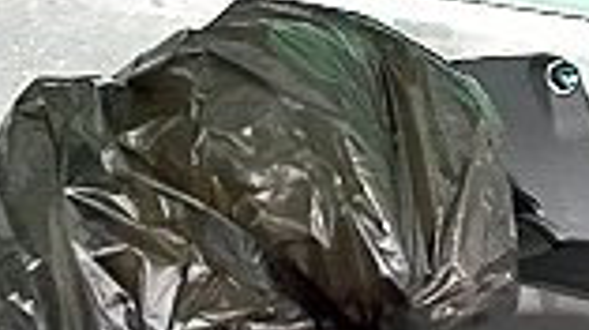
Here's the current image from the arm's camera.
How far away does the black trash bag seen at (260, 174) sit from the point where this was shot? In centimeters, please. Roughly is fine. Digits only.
13
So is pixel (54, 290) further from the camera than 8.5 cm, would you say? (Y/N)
Y
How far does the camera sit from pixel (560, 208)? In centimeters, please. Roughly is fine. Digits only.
47
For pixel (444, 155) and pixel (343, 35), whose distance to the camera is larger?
pixel (343, 35)
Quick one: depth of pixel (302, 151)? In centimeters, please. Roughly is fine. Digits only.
13
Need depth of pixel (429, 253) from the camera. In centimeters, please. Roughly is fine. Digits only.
12
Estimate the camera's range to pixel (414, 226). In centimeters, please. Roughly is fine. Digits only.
13
